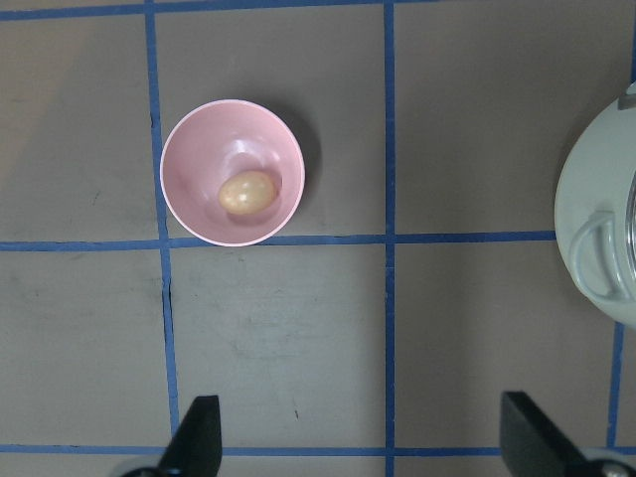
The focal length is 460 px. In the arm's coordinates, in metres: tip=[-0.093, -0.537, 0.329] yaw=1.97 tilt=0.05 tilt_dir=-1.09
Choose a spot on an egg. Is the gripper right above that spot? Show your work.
Egg: pixel (247, 191)
Going straight down, the gripper lands at: (346, 260)
Offset right in the picture ≈ -0.097 m
Offset up in the picture ≈ 0.074 m
Picture right, in the arm's axes = (cos(yaw), sin(yaw)) = (cos(1.97), sin(1.97)) = (-0.389, 0.921)
Picture up, in the arm's axes = (-sin(yaw), cos(yaw)) = (-0.921, -0.389)
Move = offset right · picture right + offset up · picture up = -0.097 · (-0.389, 0.921) + 0.074 · (-0.921, -0.389) = (-0.030, -0.118) m
New position = tip + move = (-0.093, -0.537) + (-0.030, -0.118) = (-0.123, -0.655) m
Length of the move = √((-0.030)² + (-0.118)²) = 0.122 m
Lined up (within 0.02 m)? 0.122 ≥ 0.02, so no
